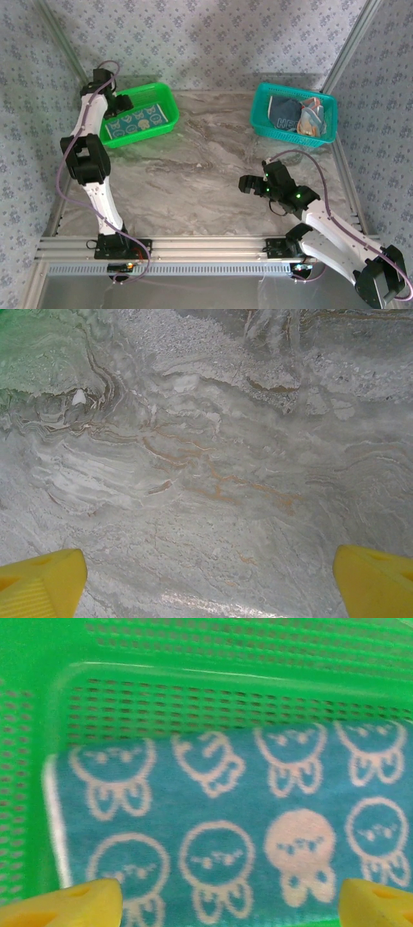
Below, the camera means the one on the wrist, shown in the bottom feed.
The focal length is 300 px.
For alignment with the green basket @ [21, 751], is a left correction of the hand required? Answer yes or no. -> yes
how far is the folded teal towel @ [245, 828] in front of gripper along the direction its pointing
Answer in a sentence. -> The along-axis distance from the fingertips to the folded teal towel @ [245, 828] works out to 10.5 centimetres.
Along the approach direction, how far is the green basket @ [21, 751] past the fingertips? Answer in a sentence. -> The along-axis distance from the fingertips to the green basket @ [21, 751] works out to 9.9 centimetres.
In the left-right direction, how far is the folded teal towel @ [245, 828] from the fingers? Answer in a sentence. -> The sideways correction needed to align the end effector with the folded teal towel @ [245, 828] is 1.1 centimetres right.
